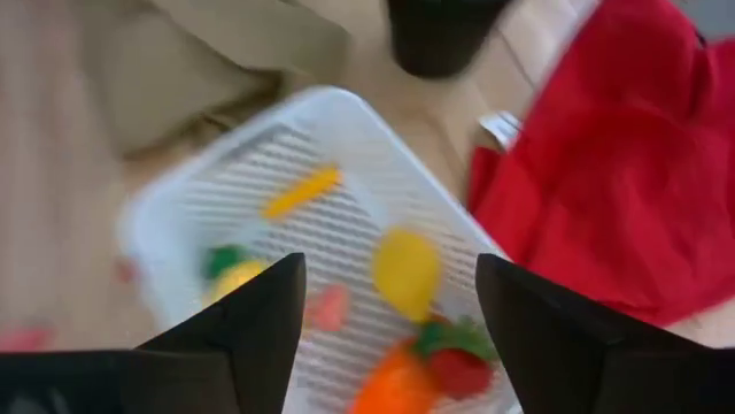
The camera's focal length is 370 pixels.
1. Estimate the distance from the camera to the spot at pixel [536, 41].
35.9 cm.
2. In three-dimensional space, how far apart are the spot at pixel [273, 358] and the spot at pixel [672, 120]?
30.8 cm.
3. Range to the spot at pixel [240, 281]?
22.3 cm.
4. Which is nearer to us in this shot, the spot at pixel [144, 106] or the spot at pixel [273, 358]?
The spot at pixel [273, 358].
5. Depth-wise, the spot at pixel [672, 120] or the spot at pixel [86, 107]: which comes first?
The spot at pixel [672, 120].
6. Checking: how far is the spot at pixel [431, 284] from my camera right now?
22.8 cm.
